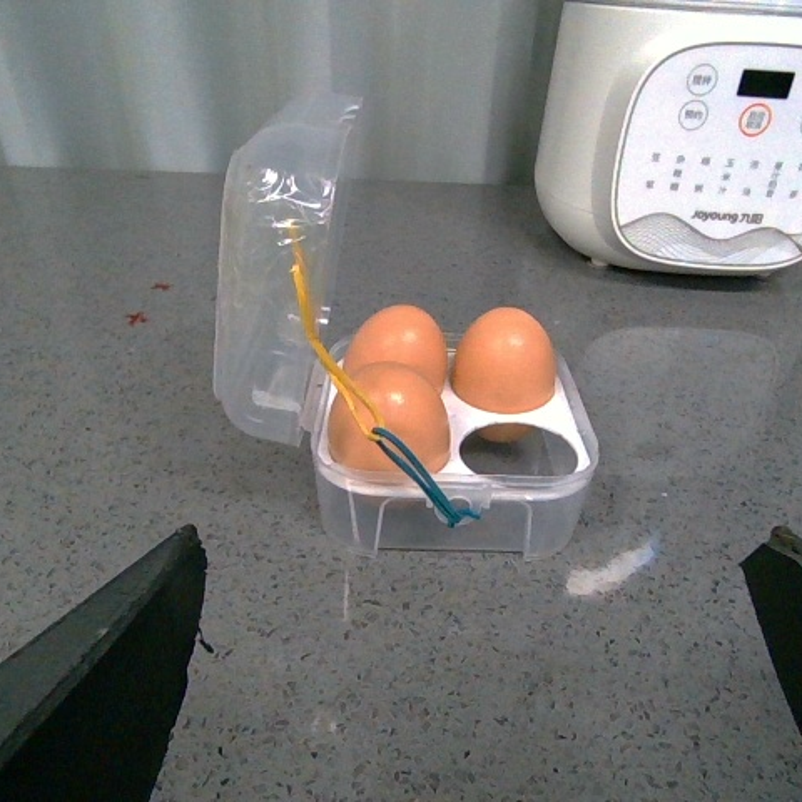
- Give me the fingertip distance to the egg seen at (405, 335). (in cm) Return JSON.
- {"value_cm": 16.4}
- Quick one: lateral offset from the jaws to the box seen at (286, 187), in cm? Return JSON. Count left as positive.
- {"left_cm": 4.1}
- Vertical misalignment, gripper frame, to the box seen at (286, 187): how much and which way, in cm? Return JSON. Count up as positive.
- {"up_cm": 3.4}
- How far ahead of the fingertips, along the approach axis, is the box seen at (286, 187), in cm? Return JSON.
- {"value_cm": 9.5}
